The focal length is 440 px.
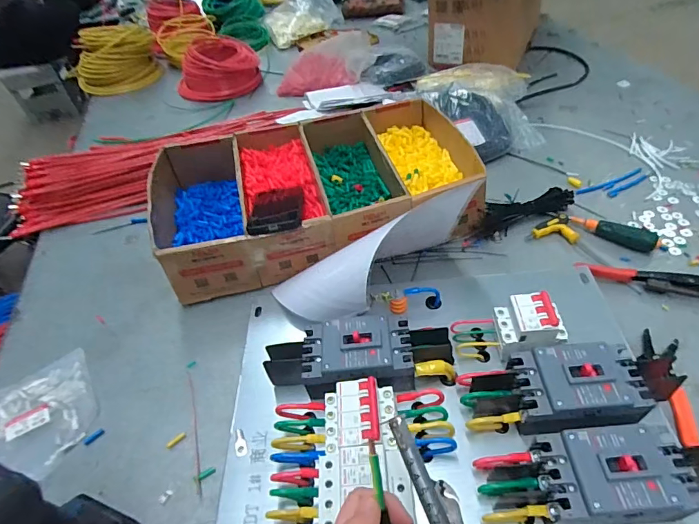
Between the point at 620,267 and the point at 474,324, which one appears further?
the point at 620,267

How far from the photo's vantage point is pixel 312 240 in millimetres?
670

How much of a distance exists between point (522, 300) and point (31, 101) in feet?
8.769

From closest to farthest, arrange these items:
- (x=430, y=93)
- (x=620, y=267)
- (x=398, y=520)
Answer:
(x=398, y=520) → (x=620, y=267) → (x=430, y=93)

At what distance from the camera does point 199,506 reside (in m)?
0.487

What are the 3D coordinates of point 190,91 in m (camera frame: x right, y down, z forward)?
(-0.459, -0.495, 1.290)

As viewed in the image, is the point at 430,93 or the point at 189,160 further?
the point at 430,93

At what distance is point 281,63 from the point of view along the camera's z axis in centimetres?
143.2

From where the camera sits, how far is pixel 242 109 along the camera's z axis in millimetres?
1235

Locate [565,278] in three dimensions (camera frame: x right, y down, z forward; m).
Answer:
(0.319, 0.025, 0.636)

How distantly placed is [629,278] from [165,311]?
724 mm

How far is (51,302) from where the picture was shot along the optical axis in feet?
2.446

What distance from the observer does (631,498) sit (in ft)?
1.256

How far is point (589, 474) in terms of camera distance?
401mm

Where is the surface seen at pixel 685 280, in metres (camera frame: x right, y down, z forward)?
(0.508, 0.028, 0.645)

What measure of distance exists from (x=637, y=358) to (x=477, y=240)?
293 millimetres

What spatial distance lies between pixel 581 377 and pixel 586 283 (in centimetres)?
21.4

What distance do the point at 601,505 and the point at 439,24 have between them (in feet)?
3.794

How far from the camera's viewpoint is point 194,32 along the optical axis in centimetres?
146.3

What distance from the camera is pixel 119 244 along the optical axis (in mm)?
835

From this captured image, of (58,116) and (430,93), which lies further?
(58,116)

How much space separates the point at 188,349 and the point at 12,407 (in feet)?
0.716

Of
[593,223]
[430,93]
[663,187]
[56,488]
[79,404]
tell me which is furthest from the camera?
[430,93]
